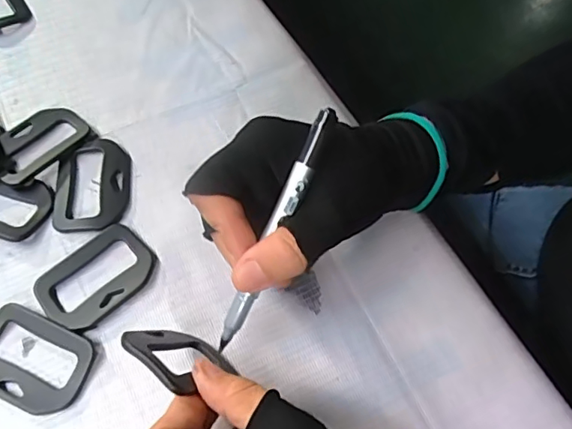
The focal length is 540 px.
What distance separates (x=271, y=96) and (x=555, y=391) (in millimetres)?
233

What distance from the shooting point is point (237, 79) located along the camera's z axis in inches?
14.17

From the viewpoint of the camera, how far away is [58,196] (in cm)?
31.3

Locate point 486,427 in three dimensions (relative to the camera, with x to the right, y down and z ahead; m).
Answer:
(0.094, 0.100, 0.255)

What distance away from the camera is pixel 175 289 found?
29.1 cm

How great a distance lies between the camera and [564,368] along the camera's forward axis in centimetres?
35.8

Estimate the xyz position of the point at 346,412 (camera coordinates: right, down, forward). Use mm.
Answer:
(29, 95, 260)

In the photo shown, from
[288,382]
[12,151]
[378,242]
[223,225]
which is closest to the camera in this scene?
[223,225]

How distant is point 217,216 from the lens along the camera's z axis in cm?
24.0

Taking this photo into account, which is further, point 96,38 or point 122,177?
point 96,38

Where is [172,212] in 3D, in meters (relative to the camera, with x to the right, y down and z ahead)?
(-0.066, -0.001, 0.313)

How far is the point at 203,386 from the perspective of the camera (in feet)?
0.729

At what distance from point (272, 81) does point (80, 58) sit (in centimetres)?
13.3

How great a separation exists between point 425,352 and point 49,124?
10.23 inches

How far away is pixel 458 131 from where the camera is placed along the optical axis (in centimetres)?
29.0

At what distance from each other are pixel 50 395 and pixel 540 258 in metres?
0.375

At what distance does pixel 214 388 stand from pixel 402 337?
106mm

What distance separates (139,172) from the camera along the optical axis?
326mm

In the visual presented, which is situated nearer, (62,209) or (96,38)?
(62,209)

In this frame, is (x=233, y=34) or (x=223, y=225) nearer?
(x=223, y=225)

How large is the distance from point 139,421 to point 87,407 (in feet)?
0.086

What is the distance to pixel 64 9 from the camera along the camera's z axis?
1.291 feet

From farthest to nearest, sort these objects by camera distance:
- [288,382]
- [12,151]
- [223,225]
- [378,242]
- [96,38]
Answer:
[96,38] > [12,151] > [378,242] > [288,382] > [223,225]
